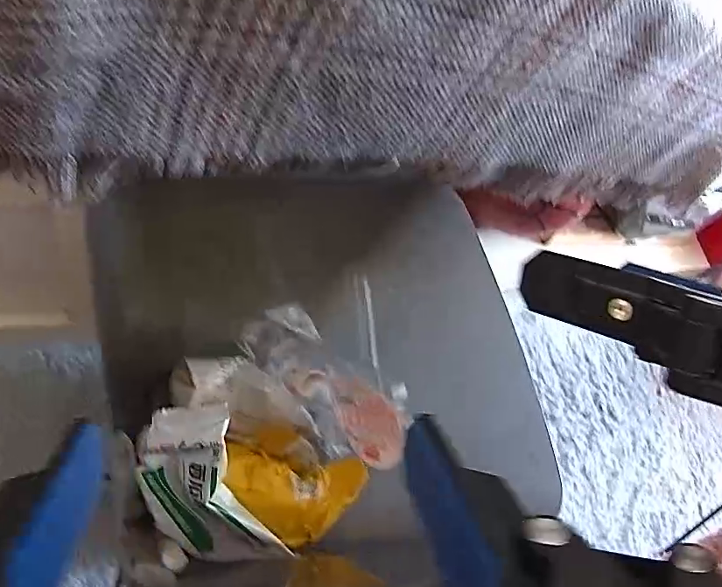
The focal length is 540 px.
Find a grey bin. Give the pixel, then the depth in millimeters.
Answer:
[300,249], 250 millimeters

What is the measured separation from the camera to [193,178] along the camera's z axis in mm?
221

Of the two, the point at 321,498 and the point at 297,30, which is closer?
the point at 297,30

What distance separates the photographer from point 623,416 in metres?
0.594

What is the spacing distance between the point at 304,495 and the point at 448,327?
0.508 ft

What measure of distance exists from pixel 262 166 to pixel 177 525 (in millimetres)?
211

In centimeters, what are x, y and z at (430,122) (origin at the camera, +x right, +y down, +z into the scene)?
(3.3, -7.7, 23.7)

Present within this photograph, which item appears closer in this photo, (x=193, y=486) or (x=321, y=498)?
(x=193, y=486)

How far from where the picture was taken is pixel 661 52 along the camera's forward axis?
0.226 meters

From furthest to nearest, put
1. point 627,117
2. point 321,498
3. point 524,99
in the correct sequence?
point 321,498 > point 627,117 > point 524,99

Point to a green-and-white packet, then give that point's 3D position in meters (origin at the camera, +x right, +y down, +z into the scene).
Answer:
[182,486], at (-0.100, 0.113, 0.286)

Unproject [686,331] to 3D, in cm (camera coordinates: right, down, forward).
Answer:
(7.5, 0.8, 10.6)

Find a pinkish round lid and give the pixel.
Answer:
(366,416)

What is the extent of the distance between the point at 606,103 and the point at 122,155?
0.794 ft

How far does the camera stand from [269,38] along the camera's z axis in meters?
0.167

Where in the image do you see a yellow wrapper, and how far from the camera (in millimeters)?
(291, 486), 325 millimeters

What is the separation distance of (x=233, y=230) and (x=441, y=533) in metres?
0.172

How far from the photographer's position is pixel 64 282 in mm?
324

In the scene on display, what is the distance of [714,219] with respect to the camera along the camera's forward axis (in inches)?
29.13

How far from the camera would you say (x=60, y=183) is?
7.41 inches

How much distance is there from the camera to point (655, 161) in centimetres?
32.7
